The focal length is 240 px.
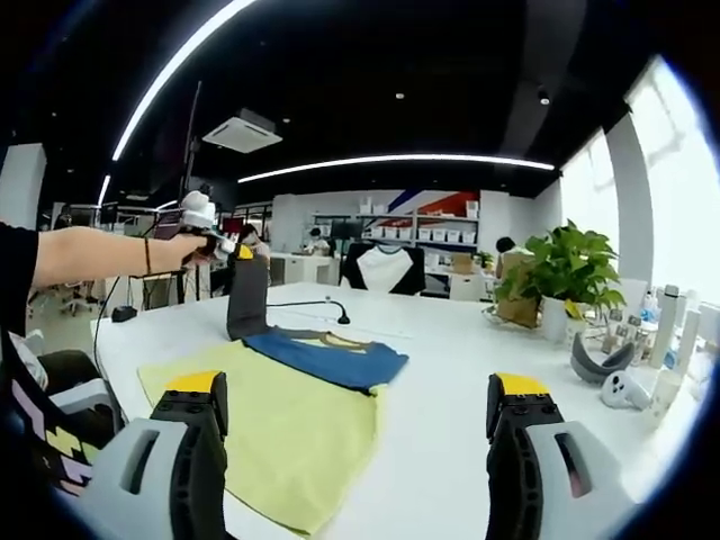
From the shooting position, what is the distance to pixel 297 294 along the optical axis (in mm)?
1039

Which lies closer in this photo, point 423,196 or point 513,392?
point 513,392

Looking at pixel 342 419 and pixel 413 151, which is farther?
pixel 413 151

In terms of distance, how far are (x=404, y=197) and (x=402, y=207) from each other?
0.850 feet

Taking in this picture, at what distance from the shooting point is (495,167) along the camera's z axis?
385.2cm

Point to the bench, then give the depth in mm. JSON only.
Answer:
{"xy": [450, 372], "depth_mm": 399}

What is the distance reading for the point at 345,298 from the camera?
40.28 inches

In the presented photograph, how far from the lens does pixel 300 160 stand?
4277mm

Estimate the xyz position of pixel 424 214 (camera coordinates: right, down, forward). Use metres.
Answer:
(1.538, -1.247, 5.133)

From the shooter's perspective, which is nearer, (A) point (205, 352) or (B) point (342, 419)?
(B) point (342, 419)

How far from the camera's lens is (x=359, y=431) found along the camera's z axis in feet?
0.79

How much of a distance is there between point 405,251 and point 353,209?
4.54m

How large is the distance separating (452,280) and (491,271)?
63.2cm

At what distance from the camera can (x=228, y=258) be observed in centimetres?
44.7

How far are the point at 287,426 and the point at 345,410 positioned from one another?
85mm

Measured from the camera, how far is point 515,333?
60.0 cm

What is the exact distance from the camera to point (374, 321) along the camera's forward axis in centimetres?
72.2

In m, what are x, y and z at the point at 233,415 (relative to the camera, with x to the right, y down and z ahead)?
(-0.159, 0.189, 0.233)
